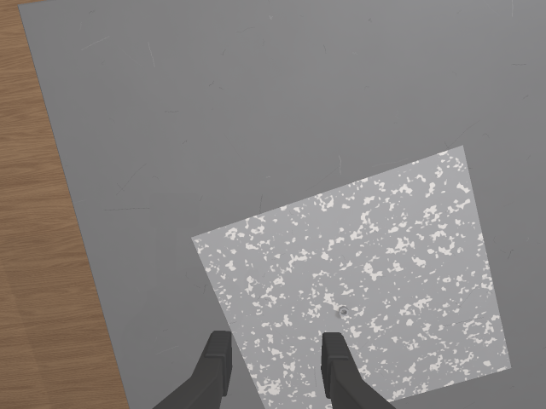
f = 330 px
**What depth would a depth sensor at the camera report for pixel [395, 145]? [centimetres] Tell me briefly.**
Roughly 32.3 cm from the viewpoint.

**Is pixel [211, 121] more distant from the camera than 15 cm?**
yes

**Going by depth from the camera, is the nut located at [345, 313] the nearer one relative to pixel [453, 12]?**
no

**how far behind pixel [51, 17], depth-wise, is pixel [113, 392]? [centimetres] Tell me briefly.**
Looks like 86.6 cm.

